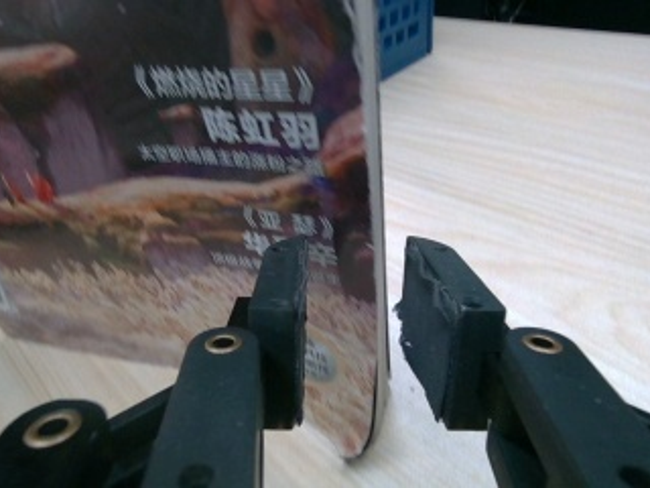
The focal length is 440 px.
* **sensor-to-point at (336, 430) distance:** 15 cm
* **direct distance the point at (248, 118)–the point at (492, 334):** 7 cm
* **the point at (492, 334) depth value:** 8 cm
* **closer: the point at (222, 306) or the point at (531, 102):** the point at (222, 306)
